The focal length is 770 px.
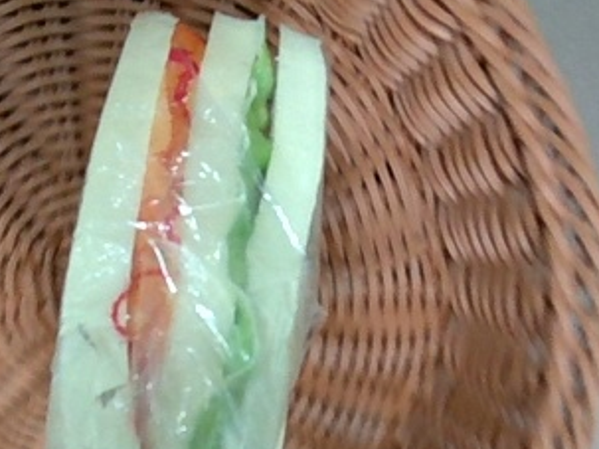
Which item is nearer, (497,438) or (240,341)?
(240,341)

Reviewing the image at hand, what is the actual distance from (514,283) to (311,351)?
69 mm

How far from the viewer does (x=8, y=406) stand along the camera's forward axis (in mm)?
260

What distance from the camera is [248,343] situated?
138mm

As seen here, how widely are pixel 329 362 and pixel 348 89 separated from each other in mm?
86

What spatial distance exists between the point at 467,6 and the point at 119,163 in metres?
0.092

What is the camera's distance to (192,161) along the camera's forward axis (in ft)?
0.492

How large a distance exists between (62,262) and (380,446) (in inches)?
4.81

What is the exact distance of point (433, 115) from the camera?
218 millimetres

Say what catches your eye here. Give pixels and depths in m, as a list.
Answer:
- basket (473,202): 0.220 m
- sandwich (186,341): 0.136 m

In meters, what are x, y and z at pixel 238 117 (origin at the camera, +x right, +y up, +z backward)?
(-0.013, 0.022, -0.158)

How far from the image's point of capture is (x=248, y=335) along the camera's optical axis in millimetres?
138

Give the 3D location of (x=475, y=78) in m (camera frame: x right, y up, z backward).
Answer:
(0.044, 0.037, -0.194)

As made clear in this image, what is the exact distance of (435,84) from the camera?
20.9cm

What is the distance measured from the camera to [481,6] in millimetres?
187

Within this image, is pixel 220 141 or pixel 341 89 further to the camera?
pixel 341 89

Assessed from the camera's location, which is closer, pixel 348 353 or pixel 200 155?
pixel 200 155

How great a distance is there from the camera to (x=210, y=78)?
0.529ft
